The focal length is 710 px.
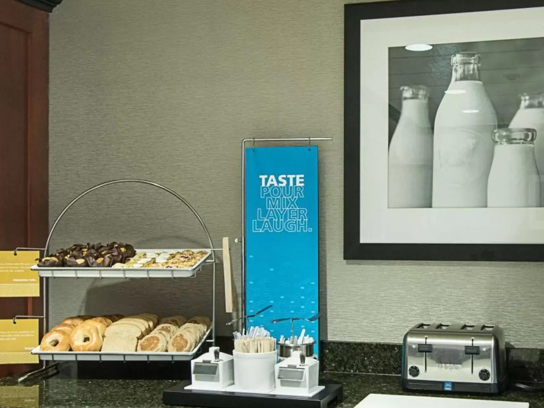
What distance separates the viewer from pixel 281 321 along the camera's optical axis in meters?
2.40

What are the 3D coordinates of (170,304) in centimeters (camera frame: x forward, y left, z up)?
(265, 36, -37)

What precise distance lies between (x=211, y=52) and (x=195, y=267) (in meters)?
0.84

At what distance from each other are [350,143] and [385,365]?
2.49ft

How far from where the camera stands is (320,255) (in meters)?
2.46

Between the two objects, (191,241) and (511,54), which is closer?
(511,54)

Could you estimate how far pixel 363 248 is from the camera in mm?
2393

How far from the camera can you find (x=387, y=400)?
1987mm

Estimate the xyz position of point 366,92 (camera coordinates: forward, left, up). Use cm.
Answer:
(241, -32, 38)

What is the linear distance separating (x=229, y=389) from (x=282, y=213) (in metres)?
0.68

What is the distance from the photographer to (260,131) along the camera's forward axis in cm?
255

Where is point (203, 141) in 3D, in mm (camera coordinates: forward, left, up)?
(2634, 244, 226)

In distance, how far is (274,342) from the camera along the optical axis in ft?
6.76

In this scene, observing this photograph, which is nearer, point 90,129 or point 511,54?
point 511,54

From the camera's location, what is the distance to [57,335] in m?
2.38

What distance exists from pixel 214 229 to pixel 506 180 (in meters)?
1.04

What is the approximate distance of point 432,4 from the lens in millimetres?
2339

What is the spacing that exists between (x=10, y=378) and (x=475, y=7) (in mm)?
1973

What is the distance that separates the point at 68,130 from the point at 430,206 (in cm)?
142

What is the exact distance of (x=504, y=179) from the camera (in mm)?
2216
